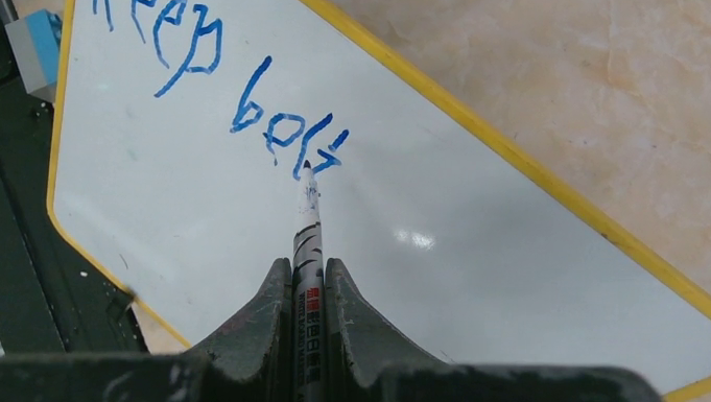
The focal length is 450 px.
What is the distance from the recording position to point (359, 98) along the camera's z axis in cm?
19.4

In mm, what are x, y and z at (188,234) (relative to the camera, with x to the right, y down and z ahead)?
(-107, 21, 282)

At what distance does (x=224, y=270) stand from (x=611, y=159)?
320mm

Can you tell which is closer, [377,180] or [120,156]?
[377,180]

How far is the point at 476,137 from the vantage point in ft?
0.600

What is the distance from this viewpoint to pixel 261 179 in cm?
23.6

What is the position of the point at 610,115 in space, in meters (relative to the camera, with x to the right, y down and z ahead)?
(0.210, -0.071, 0.385)

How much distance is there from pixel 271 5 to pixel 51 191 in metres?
0.250

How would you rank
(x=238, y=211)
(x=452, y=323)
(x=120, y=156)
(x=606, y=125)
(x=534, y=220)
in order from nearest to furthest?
(x=534, y=220) → (x=452, y=323) → (x=238, y=211) → (x=120, y=156) → (x=606, y=125)

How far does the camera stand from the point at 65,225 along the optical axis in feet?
1.117

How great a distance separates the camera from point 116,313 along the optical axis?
1.133 feet

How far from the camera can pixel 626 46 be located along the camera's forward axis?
389 mm

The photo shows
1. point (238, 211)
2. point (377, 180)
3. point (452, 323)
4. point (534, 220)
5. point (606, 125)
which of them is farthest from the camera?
point (606, 125)

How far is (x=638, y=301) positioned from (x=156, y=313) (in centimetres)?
31.6

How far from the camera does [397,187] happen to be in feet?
0.677

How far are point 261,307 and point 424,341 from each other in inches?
6.47

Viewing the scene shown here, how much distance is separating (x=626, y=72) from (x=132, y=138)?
0.386 metres

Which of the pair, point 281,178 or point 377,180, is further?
point 281,178

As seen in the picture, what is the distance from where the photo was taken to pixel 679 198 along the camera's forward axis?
38.1cm

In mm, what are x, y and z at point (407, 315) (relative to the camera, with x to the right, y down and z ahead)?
(27, 61, 240)

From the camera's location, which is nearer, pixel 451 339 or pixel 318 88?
pixel 318 88

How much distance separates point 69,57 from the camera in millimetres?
253

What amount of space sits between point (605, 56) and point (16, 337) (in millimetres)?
560
